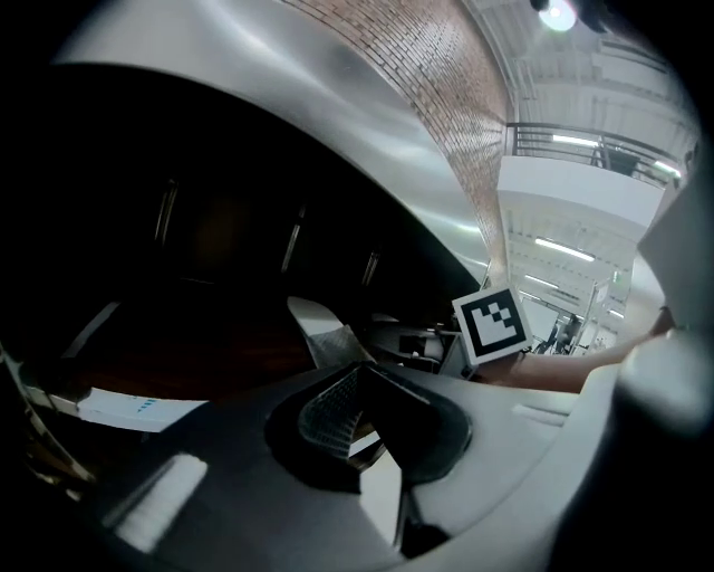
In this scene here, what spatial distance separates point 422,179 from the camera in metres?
0.13

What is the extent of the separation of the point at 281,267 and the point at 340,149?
47.2 cm

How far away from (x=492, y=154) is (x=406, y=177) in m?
2.57

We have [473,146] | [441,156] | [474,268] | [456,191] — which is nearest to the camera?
[441,156]

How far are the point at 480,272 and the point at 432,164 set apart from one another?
0.33 meters

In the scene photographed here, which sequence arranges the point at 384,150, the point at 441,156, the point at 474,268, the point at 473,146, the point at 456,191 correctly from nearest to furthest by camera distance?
the point at 384,150, the point at 441,156, the point at 456,191, the point at 474,268, the point at 473,146

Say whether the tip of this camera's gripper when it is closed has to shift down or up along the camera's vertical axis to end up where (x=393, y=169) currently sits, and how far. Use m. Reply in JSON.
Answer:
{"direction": "up", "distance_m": 0.135}

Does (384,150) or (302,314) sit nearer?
(384,150)

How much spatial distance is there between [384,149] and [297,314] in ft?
1.03

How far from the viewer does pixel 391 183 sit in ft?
0.36

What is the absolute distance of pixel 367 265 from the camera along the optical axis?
0.71m

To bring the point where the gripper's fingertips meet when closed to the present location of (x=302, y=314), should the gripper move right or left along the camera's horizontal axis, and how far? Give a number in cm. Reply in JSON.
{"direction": "left", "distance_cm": 12.2}

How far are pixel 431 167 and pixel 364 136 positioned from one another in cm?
7.9

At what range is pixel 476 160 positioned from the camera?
3.976ft

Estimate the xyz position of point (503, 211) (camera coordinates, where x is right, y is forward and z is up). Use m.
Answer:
(2.397, 2.143, 1.162)

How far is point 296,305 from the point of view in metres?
0.37

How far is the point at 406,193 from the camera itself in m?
0.12

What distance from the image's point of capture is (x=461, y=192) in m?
0.18

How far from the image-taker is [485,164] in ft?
4.50

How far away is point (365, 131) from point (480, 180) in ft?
6.66

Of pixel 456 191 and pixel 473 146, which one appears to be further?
pixel 473 146

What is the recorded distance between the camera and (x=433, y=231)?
0.541ft

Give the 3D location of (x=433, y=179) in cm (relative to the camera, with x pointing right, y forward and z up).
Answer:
(7.1, 13.7, 9.7)

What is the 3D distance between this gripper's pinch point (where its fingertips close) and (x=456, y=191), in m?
0.20

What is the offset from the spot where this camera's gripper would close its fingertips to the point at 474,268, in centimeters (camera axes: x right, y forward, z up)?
(23.8, 20.3, 8.2)

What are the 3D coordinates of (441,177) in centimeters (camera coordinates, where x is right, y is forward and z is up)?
(8.4, 14.3, 10.6)

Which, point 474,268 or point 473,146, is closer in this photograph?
point 474,268
